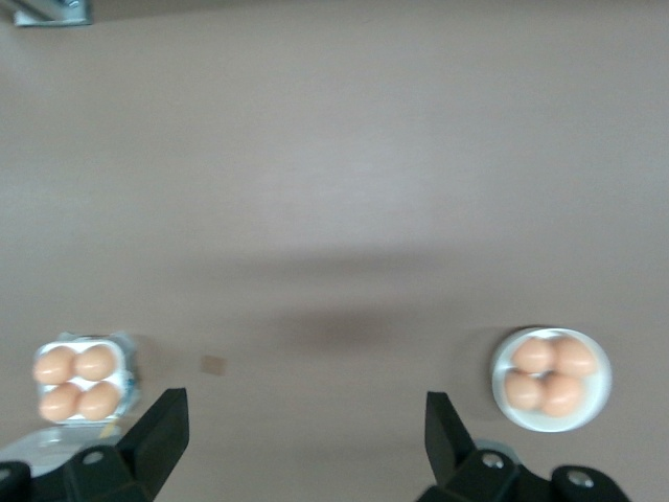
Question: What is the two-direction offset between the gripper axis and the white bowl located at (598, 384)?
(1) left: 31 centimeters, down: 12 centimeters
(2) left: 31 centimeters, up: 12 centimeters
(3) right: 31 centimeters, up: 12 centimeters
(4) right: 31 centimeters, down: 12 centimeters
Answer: 4

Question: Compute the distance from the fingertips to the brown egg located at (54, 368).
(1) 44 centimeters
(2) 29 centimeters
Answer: 1

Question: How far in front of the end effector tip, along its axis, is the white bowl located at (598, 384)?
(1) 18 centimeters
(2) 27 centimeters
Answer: 2

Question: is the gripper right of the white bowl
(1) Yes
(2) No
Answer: 2

